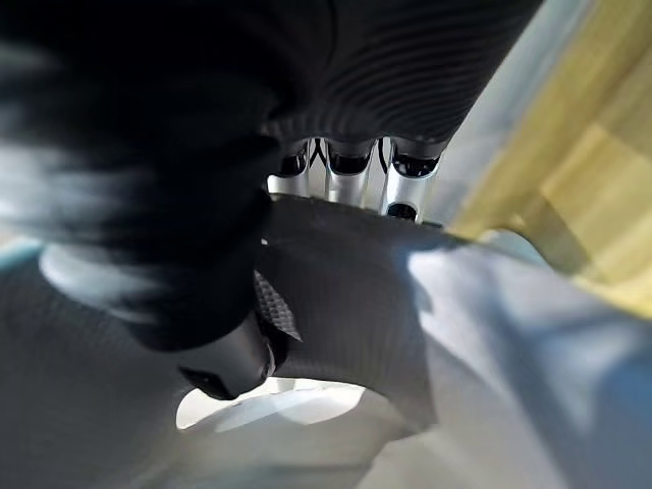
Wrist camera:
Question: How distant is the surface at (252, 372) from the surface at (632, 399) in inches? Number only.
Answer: 3.4

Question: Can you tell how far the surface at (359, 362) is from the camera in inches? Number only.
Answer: 3.6

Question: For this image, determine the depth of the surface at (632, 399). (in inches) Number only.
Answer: 2.6

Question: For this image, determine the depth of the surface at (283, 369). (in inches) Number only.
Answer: 3.7

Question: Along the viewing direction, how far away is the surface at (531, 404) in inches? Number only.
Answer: 3.0

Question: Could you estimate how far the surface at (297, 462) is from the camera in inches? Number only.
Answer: 3.9

